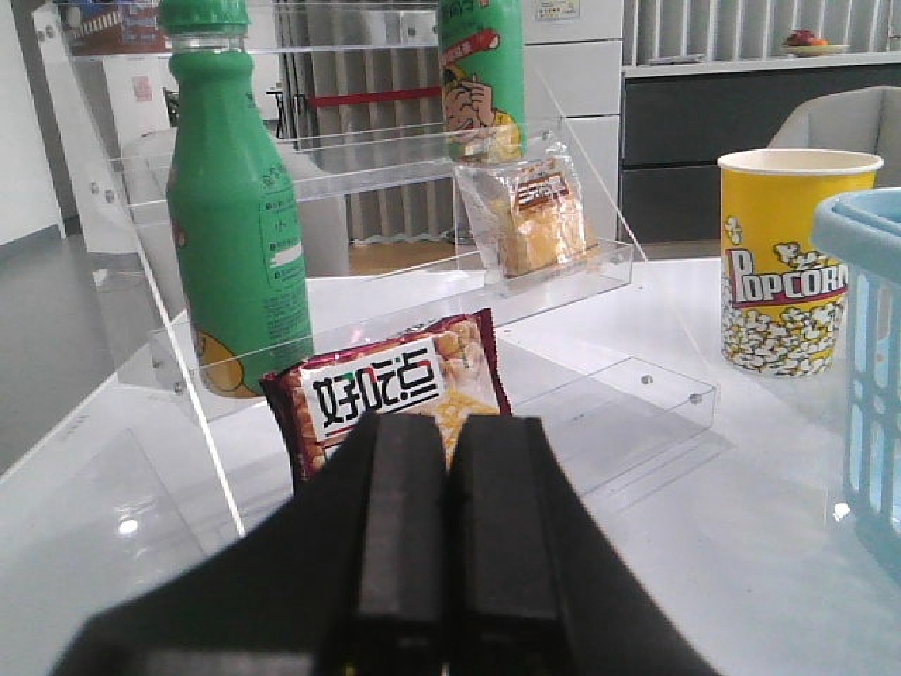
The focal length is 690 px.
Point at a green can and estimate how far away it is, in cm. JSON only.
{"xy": [480, 69], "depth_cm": 51.1}
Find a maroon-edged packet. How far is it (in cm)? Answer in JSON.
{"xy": [387, 395], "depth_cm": 37.0}
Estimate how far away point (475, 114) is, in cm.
52.3
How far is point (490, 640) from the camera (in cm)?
6.9
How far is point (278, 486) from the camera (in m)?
0.480
